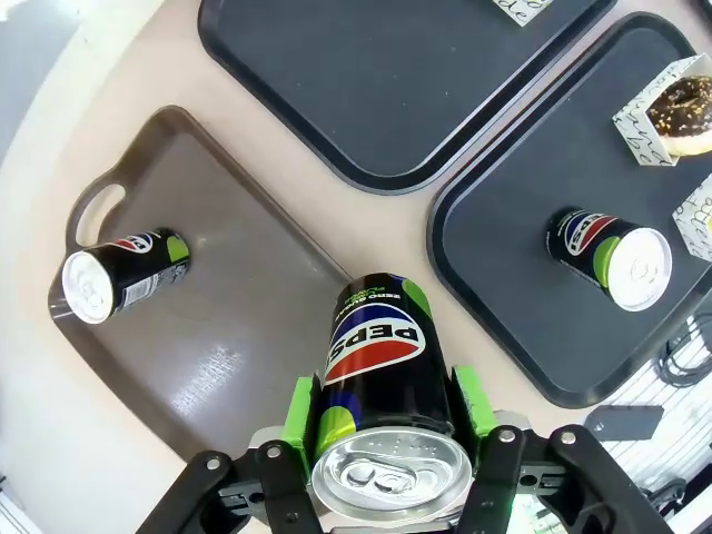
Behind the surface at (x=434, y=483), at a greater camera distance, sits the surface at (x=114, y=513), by 37cm.
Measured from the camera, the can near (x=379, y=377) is 13cm away.
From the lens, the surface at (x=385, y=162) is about 31cm away.
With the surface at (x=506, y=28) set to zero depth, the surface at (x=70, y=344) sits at 12cm.
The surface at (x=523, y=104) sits 29cm from the camera.
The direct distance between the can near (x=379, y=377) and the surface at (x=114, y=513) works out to 64cm.
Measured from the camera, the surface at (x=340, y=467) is 11cm away.
